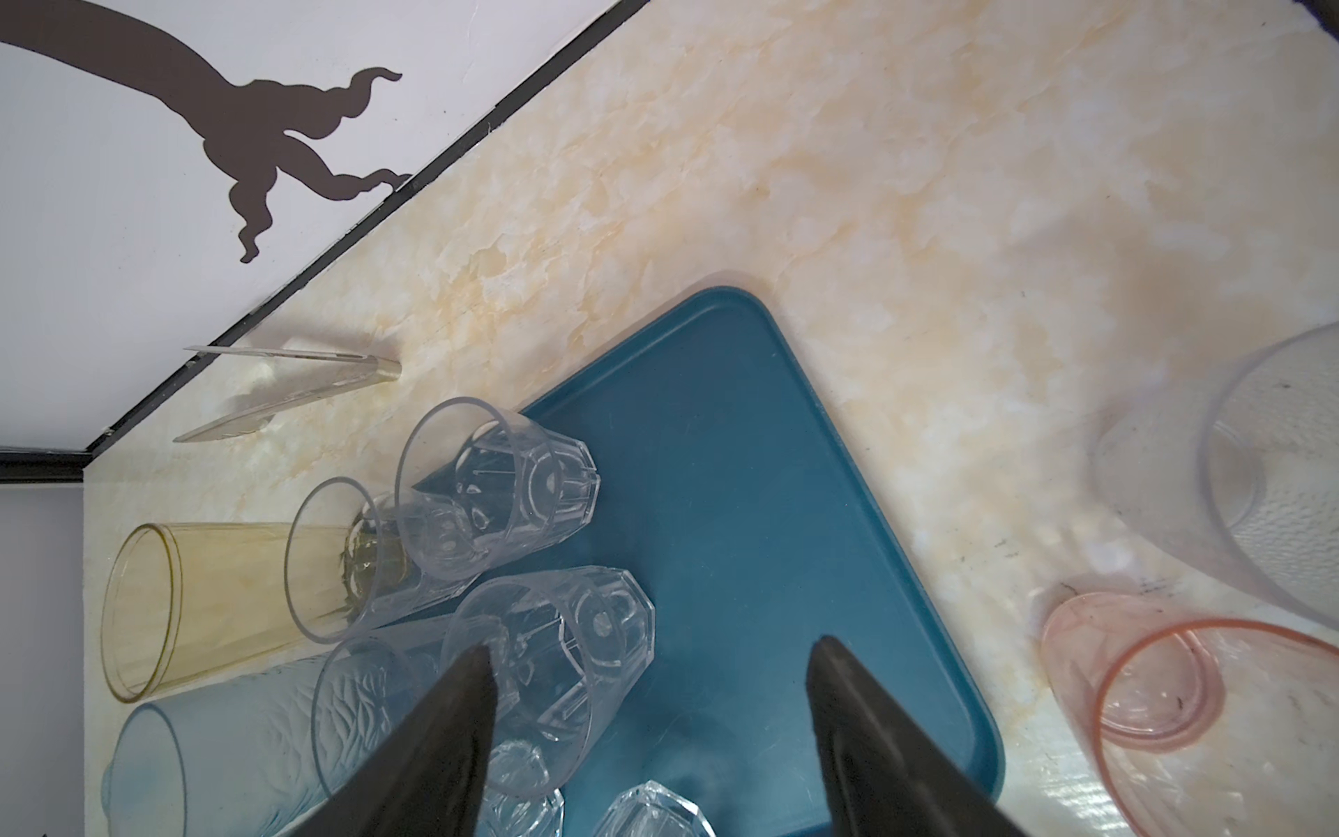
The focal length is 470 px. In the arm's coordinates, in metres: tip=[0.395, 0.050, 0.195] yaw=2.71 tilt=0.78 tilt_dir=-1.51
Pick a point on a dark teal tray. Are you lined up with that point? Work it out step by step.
Dark teal tray: pixel (741, 521)
Where the gripper would land if it went straight down: (784, 560)
Error right in the image ≈ -0.022 m
Error up in the image ≈ 0.019 m
Image right, in the arm's axes = (cos(yaw), sin(yaw)) = (cos(2.71), sin(2.71)) = (-0.908, 0.418)
Image up, in the arm's axes = (-sin(yaw), cos(yaw)) = (-0.418, -0.908)
Move = error right × image right + error up × image up = -0.022 × (-0.908, 0.418) + 0.019 × (-0.418, -0.908) = (0.012, -0.026) m
New position = tip + move = (0.395, 0.050) + (0.012, -0.026) = (0.407, 0.024) m
Length of the move = √(0.012² + (-0.026)²) = 0.029 m
Lined up (within 0.02 m)? 0.029 ≥ 0.02, so no
